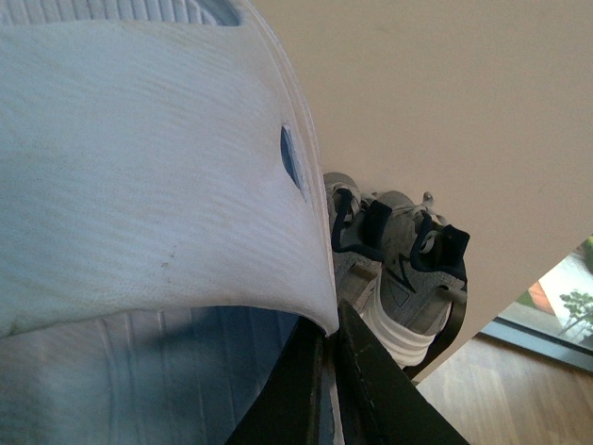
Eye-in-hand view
Along the viewing direction, how far away is the surface at <140, 211>? Round it. Reply in plain English.
That's 6cm.
Give me the depth of the surface at <366, 355>. Round it. Reply in plain English.
Around 7cm.
Could you check if the white-soled shoe at <138, 167> is closer to the camera than 10cm? Yes or no?
Yes
Which lies at the greater depth: the surface at <307, 287> or the surface at <225, 343>? Reply in plain English.
It would be the surface at <225, 343>.
Farther one, the surface at <315, 186> or the surface at <245, 269>? Reply in plain English.
The more distant is the surface at <315, 186>.
How much distance separates the camera from the surface at <177, 247>? Round it. Reply in plain English.
Looks like 6cm.
